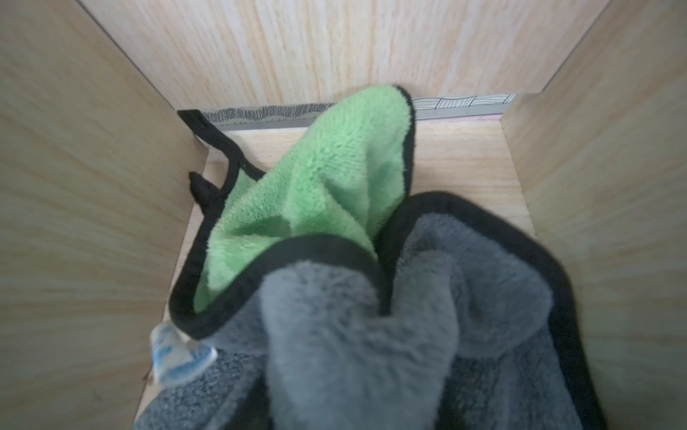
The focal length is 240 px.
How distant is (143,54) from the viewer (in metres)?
0.109

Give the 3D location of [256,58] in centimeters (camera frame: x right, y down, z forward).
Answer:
(-3.9, -6.7, 11.2)

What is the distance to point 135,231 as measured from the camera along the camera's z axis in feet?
0.394

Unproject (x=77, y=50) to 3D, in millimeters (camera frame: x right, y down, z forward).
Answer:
(-102, -58, 93)

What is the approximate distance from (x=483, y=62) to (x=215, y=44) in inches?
4.79

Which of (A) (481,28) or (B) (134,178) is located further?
(B) (134,178)

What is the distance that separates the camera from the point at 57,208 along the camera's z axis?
0.293ft

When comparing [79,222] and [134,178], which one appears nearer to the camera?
[79,222]

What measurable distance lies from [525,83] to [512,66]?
0.044ft

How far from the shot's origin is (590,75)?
106mm

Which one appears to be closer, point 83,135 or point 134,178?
point 83,135

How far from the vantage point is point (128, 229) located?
0.382 feet

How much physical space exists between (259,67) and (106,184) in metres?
0.084

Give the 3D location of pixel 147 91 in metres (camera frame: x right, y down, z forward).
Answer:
(-0.100, -0.058, 0.124)

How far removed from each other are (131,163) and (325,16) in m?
0.111

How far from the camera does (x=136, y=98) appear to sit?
11.8 cm

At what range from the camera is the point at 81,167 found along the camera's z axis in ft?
0.317

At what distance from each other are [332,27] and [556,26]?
0.091 metres

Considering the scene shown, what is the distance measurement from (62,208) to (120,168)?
2.8cm

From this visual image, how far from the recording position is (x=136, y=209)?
120 mm

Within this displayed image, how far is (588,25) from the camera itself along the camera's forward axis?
97mm
